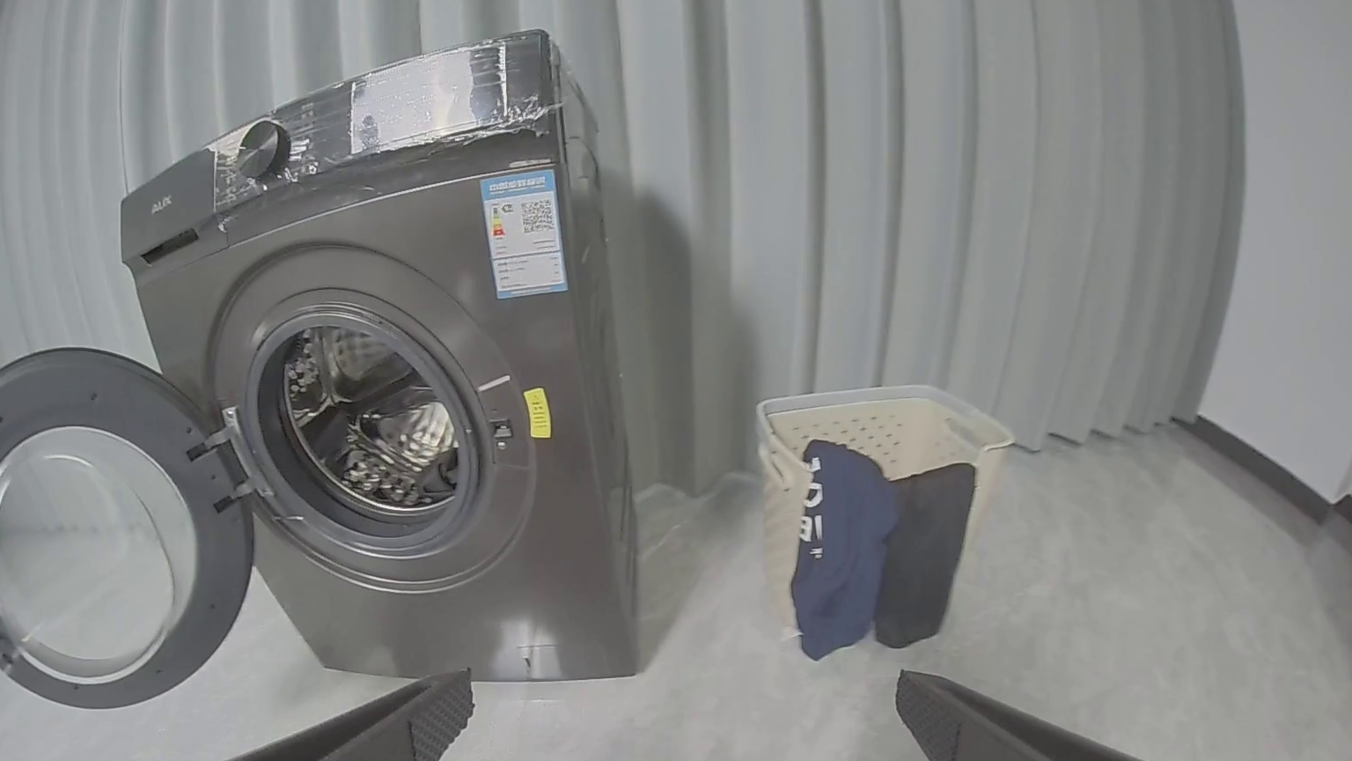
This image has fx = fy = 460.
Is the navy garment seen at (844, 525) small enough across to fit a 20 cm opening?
Yes

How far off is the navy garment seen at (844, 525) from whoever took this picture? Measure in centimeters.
Approximately 53.8 cm

